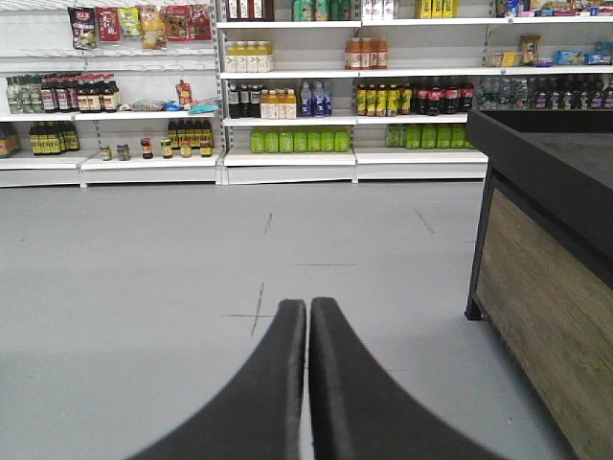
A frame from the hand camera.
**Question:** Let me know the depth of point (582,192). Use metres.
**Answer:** About 0.92 metres

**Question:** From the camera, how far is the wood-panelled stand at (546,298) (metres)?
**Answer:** About 1.19 metres

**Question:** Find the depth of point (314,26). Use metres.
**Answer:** About 2.91 metres

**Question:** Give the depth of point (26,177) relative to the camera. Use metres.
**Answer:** About 3.19 metres

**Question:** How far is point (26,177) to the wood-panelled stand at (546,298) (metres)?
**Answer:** About 3.19 metres

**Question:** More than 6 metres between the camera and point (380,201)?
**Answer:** No

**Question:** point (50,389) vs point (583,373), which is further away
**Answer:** Point (50,389)

